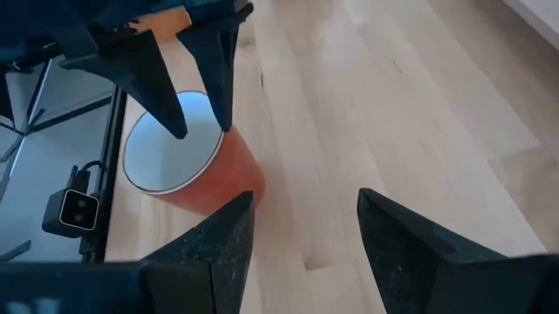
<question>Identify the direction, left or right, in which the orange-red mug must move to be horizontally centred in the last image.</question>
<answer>Right</answer>
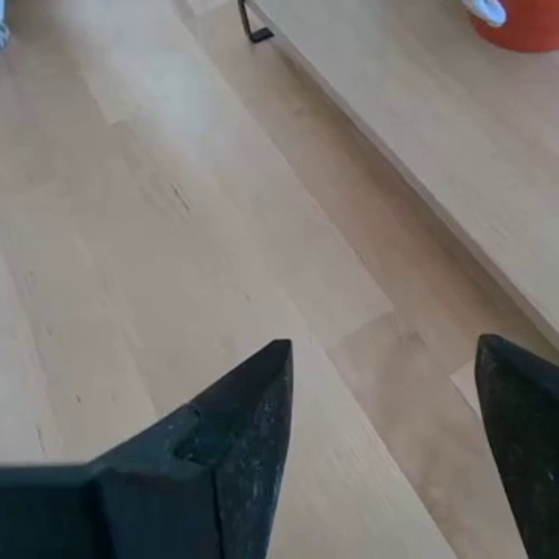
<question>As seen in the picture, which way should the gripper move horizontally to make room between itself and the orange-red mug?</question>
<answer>Left</answer>
